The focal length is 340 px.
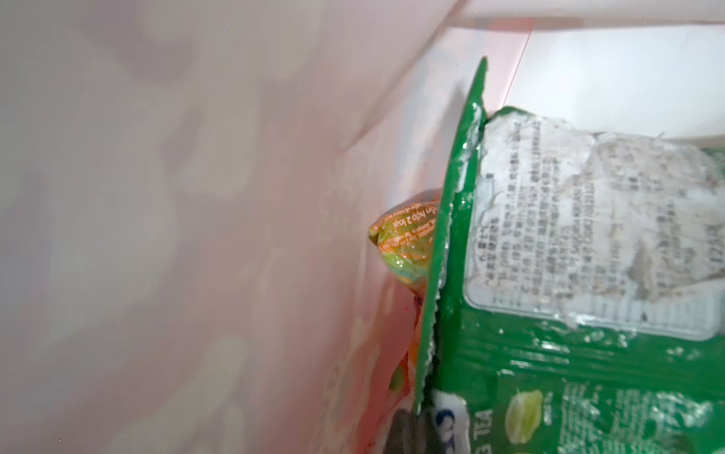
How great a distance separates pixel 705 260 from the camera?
0.240ft

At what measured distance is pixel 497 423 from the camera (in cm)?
8.2

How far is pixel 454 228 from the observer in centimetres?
9.2

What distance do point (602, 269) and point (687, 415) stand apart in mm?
36

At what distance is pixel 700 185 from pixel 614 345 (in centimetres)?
4.7

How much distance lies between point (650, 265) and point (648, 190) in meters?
0.02

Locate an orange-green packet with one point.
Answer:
(402, 242)

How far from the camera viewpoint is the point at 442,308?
3.52 inches

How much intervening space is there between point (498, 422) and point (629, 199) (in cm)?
6.4

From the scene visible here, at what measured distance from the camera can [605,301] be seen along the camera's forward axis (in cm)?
7.7

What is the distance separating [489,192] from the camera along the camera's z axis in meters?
0.09

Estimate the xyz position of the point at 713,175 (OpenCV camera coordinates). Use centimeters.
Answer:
(9.5, -1.3, 8.1)

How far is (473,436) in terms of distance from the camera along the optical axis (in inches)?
3.31

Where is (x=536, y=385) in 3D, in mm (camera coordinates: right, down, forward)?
(43, 36, 79)

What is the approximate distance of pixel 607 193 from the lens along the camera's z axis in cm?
8.4

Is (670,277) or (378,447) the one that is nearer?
(670,277)

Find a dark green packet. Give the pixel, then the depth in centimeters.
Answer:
(613, 354), 7.5 centimeters

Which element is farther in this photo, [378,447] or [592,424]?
[378,447]
